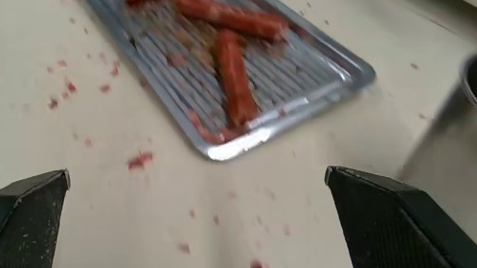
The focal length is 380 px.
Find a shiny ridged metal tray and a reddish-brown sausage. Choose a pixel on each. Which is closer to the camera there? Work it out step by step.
Shiny ridged metal tray: at (302, 75), depth ≈ 27.2 cm
Reddish-brown sausage: at (242, 110), depth ≈ 23.5 cm
Compare the depths: 23.5 < 27.2
Closer: reddish-brown sausage
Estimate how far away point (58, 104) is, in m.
0.252
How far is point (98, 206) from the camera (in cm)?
20.2
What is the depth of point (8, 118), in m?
0.241
